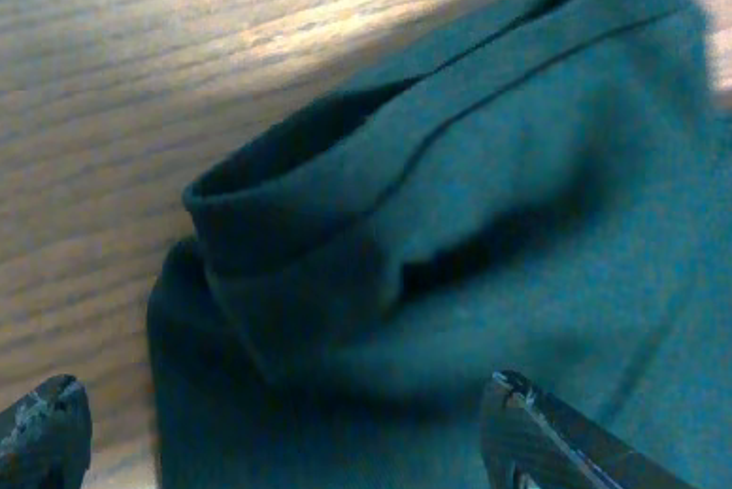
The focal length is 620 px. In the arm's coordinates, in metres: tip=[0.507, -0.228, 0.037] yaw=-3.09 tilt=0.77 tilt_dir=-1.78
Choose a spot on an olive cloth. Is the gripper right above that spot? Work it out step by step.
Olive cloth: at (512, 210)
Going straight down, the gripper lands at: (234, 394)
Error right in the picture ≈ 0.072 m
Error up in the picture ≈ 0.046 m
Picture right, in the arm's axes = (cos(yaw), sin(yaw)) = (cos(-3.09), sin(-3.09)) = (-0.999, -0.052)
Picture up, in the arm's axes = (-sin(yaw), cos(yaw)) = (0.052, -0.999)
Move = error right * picture right + error up * picture up = 0.072 * (-0.999, -0.052) + 0.046 * (0.052, -0.999) = (-0.070, -0.050) m
New position = tip + move = (0.507, -0.228) + (-0.070, -0.050) = (0.437, -0.278) m
Distance to move = sqrt((-0.070)^2 + (-0.050)^2) = 0.086 m
Lined up (within 0.02 m)? 0.086 >= 0.02, so no
